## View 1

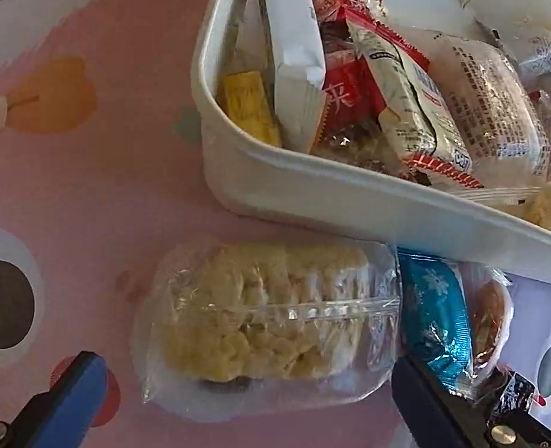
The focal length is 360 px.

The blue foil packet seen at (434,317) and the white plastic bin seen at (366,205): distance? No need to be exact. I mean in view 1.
78 millimeters
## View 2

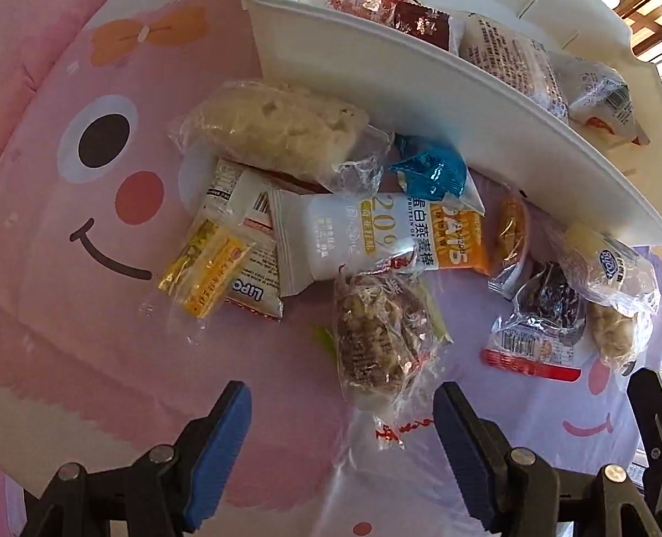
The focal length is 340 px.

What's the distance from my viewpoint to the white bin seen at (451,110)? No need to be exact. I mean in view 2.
155 millimeters
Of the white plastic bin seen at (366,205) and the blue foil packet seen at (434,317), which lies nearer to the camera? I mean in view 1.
the white plastic bin
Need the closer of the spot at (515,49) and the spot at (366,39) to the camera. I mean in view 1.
the spot at (366,39)
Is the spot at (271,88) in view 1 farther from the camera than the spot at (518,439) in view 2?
no
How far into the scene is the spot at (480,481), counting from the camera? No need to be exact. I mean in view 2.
65 millimeters
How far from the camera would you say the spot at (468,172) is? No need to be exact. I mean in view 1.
153 millimeters
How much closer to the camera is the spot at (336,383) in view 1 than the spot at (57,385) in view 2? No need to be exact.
27 millimeters
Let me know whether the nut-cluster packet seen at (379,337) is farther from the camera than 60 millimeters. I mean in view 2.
yes
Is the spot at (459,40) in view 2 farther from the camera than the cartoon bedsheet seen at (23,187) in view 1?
yes
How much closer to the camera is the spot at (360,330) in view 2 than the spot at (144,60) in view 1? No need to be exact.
26 millimeters
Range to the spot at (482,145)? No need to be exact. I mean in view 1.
165 millimeters
